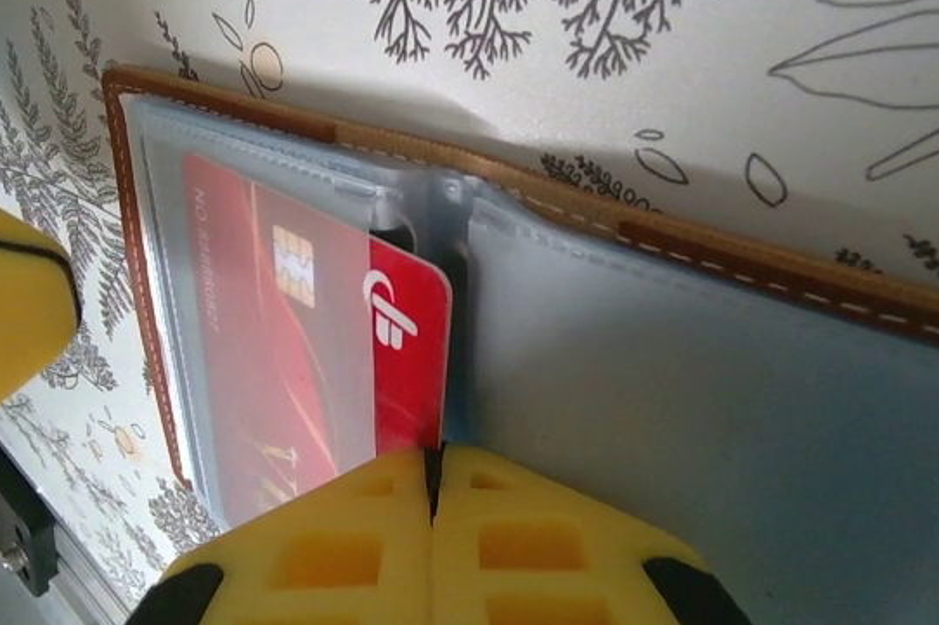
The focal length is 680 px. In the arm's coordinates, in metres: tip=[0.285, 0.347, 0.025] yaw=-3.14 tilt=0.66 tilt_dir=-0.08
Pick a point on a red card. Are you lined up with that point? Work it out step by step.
Red card: pixel (407, 329)
Where the gripper would land, going straight down: (483, 431)
Offset right in the picture ≈ -0.002 m
Offset up in the picture ≈ 0.025 m
Picture right, in the arm's axes = (cos(yaw), sin(yaw)) = (cos(-3.14), sin(-3.14)) = (-1.000, -0.002)
Picture up, in the arm's axes = (-sin(yaw), cos(yaw)) = (0.002, -1.000)
Move = offset right * picture right + offset up * picture up = -0.002 * (-1.000, -0.002) + 0.025 * (0.002, -1.000) = (0.002, -0.025) m
New position = tip + move = (0.285, 0.347) + (0.002, -0.025) = (0.287, 0.322) m
Length of the move = sqrt(0.002^2 + (-0.025)^2) = 0.025 m
Lined up (within 0.02 m)? 0.025 >= 0.02, so no
